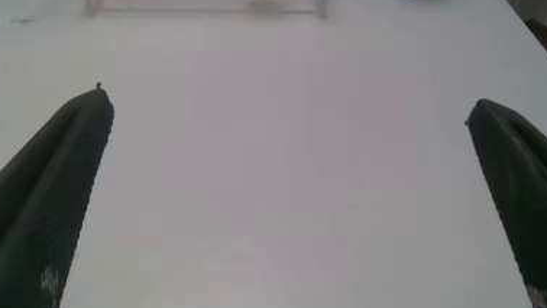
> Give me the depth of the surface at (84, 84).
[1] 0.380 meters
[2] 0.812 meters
[1] 0.380 meters
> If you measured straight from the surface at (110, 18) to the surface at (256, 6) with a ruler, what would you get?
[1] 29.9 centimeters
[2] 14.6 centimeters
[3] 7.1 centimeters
[2] 14.6 centimeters
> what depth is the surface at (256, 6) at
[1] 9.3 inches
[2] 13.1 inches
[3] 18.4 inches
[3] 18.4 inches
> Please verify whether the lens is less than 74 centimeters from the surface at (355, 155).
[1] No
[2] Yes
[2] Yes
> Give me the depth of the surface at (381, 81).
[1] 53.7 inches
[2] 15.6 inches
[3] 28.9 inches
[2] 15.6 inches
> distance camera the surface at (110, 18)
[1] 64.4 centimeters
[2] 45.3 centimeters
[2] 45.3 centimeters
